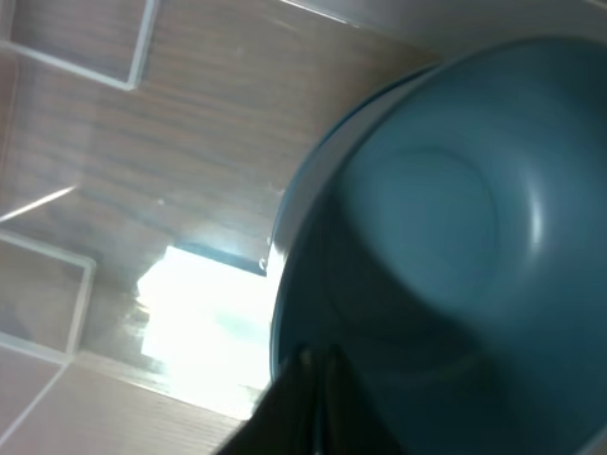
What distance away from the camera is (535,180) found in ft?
0.57

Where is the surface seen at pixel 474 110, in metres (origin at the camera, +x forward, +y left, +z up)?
(0.165, -0.070, 0.048)

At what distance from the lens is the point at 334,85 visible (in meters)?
0.21

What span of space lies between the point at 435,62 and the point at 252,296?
16.2 cm

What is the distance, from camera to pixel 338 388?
0.07m

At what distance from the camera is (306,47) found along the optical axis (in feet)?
0.69

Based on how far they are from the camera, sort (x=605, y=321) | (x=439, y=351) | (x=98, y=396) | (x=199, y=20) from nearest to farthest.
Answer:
(x=605, y=321), (x=439, y=351), (x=199, y=20), (x=98, y=396)

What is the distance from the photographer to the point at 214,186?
229 mm

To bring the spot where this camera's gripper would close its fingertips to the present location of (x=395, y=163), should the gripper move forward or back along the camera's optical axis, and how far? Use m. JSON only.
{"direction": "forward", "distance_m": 0.089}

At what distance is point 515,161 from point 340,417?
0.15 m

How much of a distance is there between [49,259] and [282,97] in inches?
6.58

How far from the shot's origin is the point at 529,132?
0.16 m

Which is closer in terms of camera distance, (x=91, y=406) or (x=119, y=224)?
(x=119, y=224)

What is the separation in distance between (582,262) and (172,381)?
233mm

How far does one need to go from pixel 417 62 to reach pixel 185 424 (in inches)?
10.08

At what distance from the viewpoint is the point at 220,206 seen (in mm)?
231

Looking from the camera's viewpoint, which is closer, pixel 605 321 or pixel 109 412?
pixel 605 321

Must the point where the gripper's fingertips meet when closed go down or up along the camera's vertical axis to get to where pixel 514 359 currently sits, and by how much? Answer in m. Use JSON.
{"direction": "down", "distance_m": 0.024}

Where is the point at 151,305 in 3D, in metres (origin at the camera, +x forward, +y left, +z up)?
(0.247, 0.091, -0.046)

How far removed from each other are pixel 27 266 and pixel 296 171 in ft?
0.56

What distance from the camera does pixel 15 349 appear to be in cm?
26.2

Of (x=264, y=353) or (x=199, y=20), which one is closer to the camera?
(x=199, y=20)

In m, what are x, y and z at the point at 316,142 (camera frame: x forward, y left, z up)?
(0.219, -0.007, 0.045)

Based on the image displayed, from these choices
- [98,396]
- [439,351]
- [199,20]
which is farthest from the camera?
[98,396]

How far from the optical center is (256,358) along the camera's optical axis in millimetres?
250

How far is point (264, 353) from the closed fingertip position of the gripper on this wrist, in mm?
161

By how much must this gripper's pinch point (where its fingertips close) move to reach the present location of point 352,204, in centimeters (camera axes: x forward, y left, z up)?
(9.3, -2.0, 4.5)
